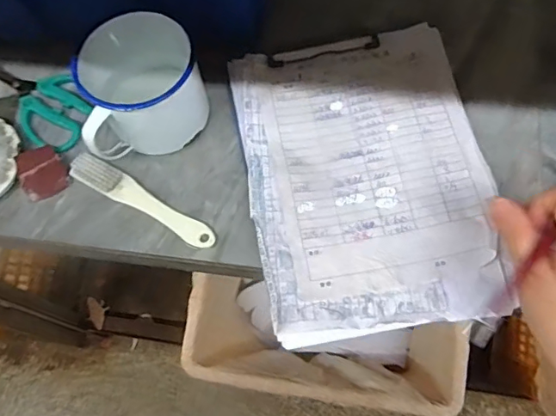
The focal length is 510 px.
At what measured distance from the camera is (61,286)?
51.55 inches

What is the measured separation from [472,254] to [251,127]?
9.25 inches

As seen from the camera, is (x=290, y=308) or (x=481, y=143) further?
(x=481, y=143)

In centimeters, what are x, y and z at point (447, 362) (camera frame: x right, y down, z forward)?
(28.6, 26.2, 86.1)

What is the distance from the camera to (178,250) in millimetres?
478

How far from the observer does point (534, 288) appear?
323 millimetres

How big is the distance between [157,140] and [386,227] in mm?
238

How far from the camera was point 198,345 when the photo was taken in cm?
98.4

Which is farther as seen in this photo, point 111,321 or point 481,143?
point 111,321

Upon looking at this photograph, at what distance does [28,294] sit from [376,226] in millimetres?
1014

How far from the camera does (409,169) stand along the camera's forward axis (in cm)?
47.4

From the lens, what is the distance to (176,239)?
0.477 meters

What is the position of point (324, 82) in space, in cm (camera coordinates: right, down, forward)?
(4.8, -12.9, 52.2)

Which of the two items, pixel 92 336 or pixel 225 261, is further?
pixel 92 336

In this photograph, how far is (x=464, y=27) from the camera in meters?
0.547

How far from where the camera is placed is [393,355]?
1.126m

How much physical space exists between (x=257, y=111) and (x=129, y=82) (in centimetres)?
13.4

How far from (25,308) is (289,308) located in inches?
39.83

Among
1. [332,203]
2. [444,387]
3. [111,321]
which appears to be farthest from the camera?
[111,321]

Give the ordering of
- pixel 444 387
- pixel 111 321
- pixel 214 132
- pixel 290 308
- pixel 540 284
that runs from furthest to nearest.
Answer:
pixel 111 321 → pixel 444 387 → pixel 214 132 → pixel 290 308 → pixel 540 284

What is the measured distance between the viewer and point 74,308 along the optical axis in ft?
4.385

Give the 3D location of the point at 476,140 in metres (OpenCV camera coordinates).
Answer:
(0.189, -0.064, 0.485)

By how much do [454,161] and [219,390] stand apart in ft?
3.415
